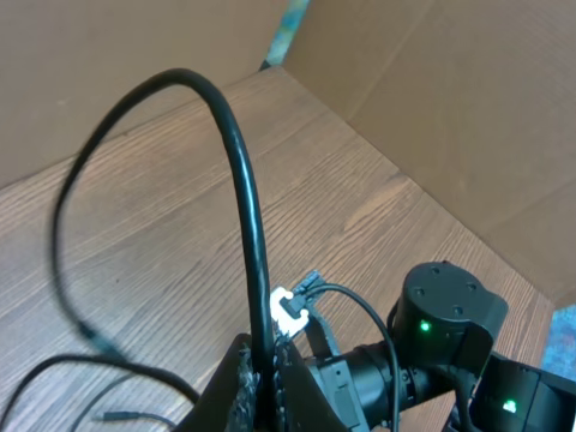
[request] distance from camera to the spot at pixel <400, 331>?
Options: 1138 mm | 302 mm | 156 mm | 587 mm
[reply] 302 mm
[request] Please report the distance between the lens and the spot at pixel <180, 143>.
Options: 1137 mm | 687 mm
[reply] 687 mm
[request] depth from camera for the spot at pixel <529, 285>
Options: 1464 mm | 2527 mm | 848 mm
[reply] 848 mm
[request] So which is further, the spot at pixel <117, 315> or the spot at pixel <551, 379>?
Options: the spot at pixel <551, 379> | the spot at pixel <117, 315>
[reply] the spot at pixel <117, 315>
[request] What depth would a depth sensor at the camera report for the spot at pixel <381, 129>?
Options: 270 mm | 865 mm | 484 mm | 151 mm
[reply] 865 mm
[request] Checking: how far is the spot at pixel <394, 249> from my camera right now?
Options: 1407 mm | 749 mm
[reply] 749 mm
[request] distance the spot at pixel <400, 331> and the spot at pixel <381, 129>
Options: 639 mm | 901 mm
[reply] 639 mm
